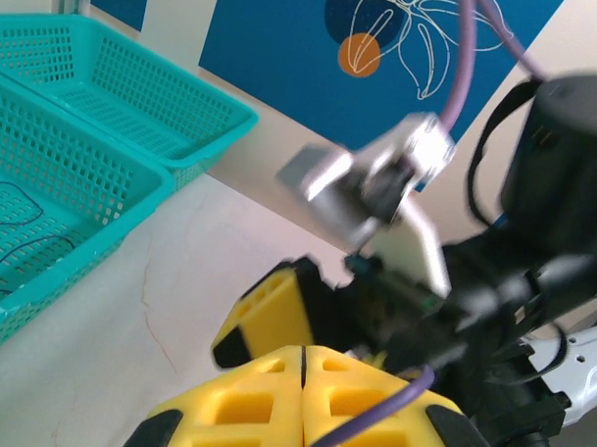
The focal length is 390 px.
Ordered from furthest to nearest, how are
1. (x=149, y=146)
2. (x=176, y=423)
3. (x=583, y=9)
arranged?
(x=149, y=146) → (x=583, y=9) → (x=176, y=423)

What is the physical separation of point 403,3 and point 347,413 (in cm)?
55.8

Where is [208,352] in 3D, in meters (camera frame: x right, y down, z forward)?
(-0.092, 0.131, 0.391)

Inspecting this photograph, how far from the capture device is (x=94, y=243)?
0.301 metres

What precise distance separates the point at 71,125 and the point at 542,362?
510 mm

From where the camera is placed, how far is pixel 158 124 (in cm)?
66.1

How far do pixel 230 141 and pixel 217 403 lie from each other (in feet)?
1.599

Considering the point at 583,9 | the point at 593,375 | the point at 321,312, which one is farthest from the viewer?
the point at 583,9

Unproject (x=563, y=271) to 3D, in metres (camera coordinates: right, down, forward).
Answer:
(0.124, 0.022, 0.179)

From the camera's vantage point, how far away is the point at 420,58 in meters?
0.530

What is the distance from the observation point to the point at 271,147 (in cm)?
65.6

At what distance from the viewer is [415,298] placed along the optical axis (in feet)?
0.507

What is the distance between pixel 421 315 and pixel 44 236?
404 mm

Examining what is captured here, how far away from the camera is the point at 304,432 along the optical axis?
0.191 ft

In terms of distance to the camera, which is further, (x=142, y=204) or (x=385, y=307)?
(x=142, y=204)

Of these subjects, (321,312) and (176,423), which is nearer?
(176,423)

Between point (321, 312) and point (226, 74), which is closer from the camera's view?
point (321, 312)

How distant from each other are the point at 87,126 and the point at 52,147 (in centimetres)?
4.8

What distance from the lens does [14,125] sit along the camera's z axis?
41.5 centimetres

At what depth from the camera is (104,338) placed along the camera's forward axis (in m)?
0.356

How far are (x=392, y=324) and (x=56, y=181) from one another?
421 mm

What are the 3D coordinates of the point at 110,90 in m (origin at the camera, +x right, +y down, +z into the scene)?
(-0.327, -0.231, 0.664)

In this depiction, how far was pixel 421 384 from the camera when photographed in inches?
2.84
